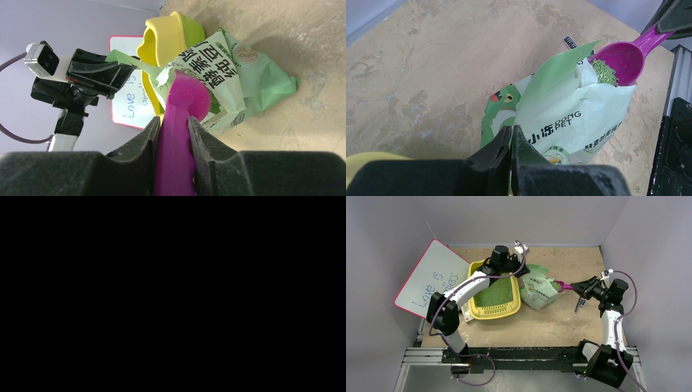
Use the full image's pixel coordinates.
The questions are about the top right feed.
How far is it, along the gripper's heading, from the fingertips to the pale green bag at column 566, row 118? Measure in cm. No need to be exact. 3 centimetres
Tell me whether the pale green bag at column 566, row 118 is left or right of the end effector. right
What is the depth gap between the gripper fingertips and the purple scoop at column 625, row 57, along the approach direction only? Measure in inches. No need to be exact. 4 inches
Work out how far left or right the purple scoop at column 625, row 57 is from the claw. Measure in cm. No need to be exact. right: 14 centimetres
